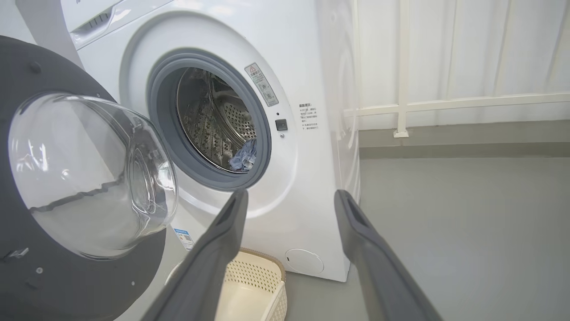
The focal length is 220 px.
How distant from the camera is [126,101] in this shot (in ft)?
1.809

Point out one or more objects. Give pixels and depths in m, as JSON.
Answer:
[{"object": "white railing", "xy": [445, 104], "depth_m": 1.079}]

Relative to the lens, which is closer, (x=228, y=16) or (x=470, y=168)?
(x=228, y=16)

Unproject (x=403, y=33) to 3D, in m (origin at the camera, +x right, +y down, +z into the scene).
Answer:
(0.569, -0.686, 1.018)

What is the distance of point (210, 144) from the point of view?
82.9 centimetres

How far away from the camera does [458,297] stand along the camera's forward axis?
1.689ft

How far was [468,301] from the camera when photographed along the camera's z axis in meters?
0.500

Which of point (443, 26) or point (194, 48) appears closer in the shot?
point (194, 48)

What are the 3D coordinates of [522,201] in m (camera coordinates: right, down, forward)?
(0.830, 0.084, 0.724)

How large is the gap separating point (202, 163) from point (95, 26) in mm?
391

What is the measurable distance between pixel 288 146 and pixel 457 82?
1.120m

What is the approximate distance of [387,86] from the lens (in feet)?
3.888

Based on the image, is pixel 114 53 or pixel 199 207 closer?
pixel 114 53

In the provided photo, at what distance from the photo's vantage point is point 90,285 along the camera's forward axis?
0.850 feet

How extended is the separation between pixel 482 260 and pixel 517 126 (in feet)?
3.008

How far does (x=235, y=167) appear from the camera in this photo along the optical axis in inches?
27.12

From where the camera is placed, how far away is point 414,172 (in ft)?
3.329

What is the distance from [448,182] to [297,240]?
29.62 inches
